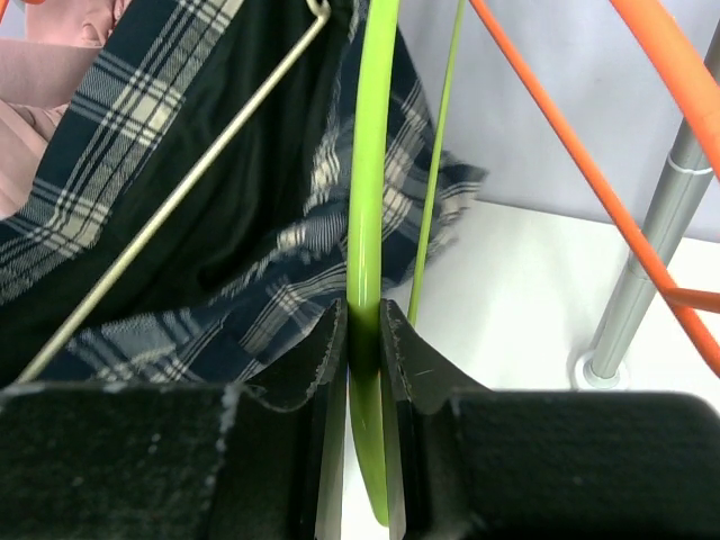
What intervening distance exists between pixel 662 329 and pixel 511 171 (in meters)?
0.267

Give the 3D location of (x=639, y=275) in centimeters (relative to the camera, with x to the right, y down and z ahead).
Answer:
(18.3, 1.1, 29.6)

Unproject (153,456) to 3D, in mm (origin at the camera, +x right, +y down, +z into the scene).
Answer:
(-18, 17, 36)

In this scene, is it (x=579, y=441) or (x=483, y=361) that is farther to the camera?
(x=483, y=361)

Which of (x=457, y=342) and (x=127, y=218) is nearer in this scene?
(x=127, y=218)

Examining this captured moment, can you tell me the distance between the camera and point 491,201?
671 millimetres

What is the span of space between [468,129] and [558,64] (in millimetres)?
137

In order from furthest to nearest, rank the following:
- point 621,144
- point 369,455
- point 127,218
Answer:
point 621,144, point 127,218, point 369,455

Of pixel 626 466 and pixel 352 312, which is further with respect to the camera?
pixel 352 312

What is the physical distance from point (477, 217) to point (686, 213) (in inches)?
17.57

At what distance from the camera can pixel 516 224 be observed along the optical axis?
651 millimetres

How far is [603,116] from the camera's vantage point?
46.9 centimetres

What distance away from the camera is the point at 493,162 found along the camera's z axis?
1.937ft

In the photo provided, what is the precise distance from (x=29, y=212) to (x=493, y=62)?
43.2 centimetres

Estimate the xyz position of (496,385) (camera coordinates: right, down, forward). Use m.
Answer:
(0.159, 0.156, 0.542)

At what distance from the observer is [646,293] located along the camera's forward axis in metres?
0.308

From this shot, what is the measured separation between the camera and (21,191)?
0.288m

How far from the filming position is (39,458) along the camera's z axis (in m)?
0.036

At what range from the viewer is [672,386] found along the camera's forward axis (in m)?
0.485

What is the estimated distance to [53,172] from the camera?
0.284 m

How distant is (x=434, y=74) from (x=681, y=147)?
13.79 inches

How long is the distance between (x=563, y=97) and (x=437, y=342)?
12.91 inches

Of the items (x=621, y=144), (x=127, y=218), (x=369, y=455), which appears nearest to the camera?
(x=369, y=455)
